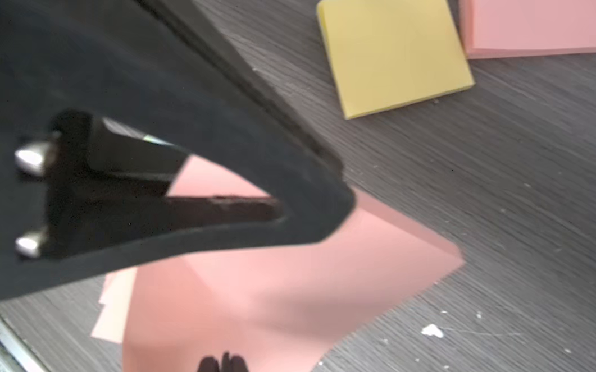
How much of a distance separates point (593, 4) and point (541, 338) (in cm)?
17.7

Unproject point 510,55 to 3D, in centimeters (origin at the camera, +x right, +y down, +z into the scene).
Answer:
(12.3, -7.4, 24.8)

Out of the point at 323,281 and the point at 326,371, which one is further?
the point at 326,371

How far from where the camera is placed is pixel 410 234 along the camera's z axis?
0.337 feet

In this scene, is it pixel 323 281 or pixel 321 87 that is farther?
pixel 321 87

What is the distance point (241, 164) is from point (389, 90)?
194 mm

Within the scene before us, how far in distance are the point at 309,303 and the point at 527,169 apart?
0.621 ft

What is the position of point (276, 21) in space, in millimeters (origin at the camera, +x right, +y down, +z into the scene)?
(-17, -109, 262)

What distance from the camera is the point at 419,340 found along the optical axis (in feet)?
0.82

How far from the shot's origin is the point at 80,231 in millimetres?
74

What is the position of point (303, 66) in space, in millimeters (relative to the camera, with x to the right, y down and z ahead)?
(1, -77, 259)

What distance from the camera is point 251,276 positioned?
106mm

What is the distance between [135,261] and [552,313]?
0.807 ft

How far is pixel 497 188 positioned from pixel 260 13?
0.603ft

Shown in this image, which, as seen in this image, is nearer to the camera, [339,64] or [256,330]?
[256,330]

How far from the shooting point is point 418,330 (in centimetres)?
24.9

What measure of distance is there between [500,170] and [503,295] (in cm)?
6.8

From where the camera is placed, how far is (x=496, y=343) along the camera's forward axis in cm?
24.7

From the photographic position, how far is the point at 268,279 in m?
0.11

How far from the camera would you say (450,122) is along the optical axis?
25.3 centimetres

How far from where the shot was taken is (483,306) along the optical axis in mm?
248
